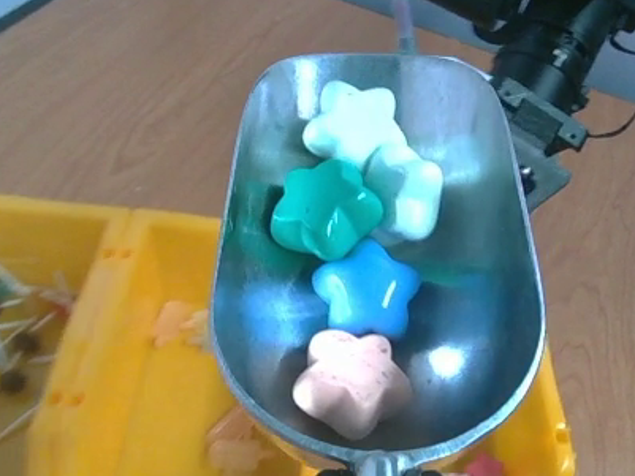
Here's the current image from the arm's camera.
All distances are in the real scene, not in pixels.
distance from the spot at pixel <103, 280> to the spot at pixel <466, 78>	9.8 inches
measured distance the spot at pixel <279, 182> to the spot at pixel <376, 7>	27.5 inches
sensor-to-spot at pixel <114, 255> distance	13.7 inches
the spot at pixel <114, 255> to the spot at pixel <401, 125> dist	9.3 inches
